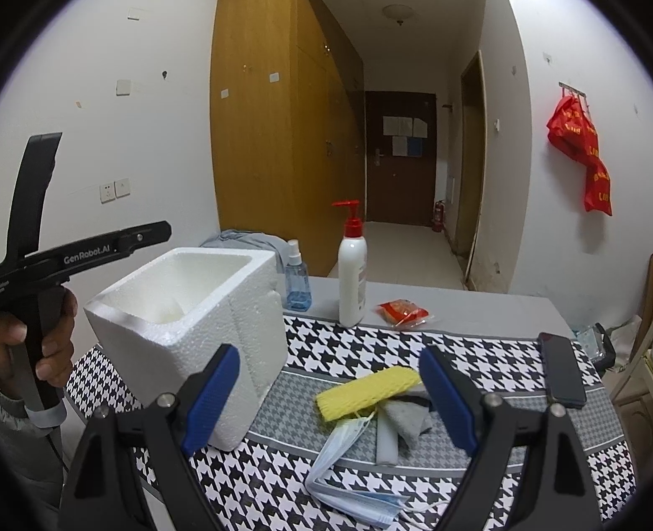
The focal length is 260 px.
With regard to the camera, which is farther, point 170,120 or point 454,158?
point 454,158

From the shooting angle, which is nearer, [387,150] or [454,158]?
[454,158]

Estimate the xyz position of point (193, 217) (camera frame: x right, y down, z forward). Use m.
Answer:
(-0.820, -0.303, 1.410)

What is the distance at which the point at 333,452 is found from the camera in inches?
7.52

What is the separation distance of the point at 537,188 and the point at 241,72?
1772mm

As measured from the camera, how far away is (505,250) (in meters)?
1.224

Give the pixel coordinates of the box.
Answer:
[190, 311]

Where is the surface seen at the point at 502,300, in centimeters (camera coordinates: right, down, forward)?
(37.5, 7.0, 45.1)

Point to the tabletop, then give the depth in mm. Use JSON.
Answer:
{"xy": [475, 311], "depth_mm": 427}

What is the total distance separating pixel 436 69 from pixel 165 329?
417.6 centimetres

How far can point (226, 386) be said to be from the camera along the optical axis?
0.305ft

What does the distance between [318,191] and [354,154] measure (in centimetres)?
139.9

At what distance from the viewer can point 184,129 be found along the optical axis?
1185 mm

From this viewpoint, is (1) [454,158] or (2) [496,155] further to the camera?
(1) [454,158]

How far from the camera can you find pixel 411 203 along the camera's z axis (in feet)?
11.840

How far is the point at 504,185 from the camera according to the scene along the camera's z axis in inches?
48.76

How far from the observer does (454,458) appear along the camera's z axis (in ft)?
0.607

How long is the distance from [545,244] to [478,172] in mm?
1526

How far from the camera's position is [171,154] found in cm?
114.7
